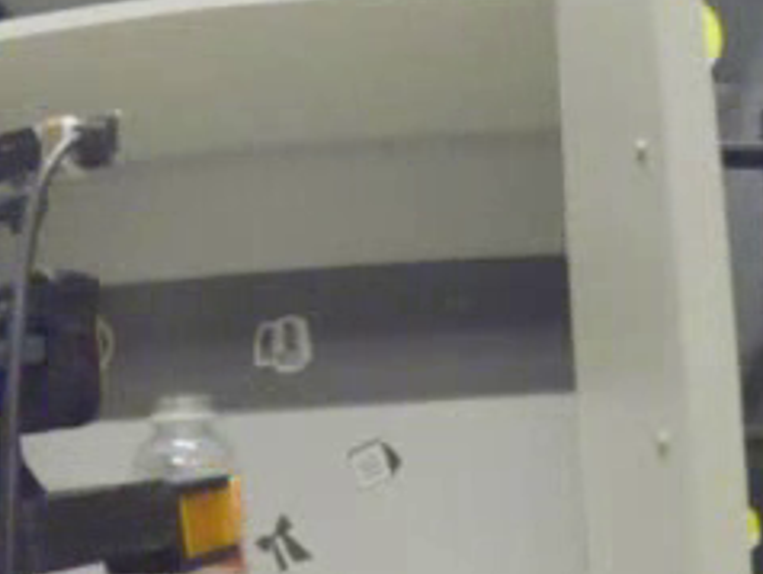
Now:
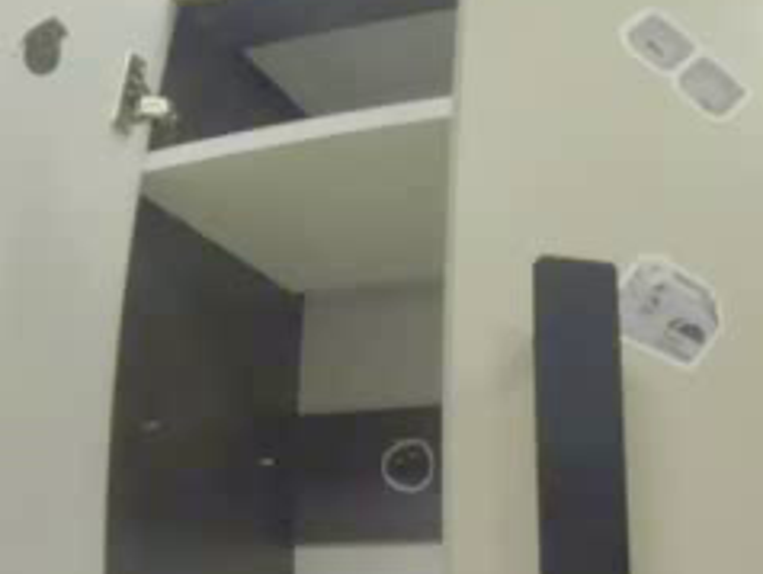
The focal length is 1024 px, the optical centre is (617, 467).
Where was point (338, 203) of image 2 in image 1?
[17, 100]
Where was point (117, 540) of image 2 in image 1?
out of view
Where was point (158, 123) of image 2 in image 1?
out of view
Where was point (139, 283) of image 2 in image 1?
out of view
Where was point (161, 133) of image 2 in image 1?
out of view
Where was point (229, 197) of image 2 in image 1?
out of view
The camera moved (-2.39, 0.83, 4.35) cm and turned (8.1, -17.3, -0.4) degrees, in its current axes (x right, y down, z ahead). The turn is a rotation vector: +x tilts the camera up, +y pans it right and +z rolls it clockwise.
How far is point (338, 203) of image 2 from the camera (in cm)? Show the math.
In image 1: (17, 100)
Lens distortion: too large to triangulate
Estimated depth ≈ 67.0 cm
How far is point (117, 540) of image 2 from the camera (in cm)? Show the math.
In image 1: out of view, so can't triangulate
Estimated depth ≈ 58.4 cm
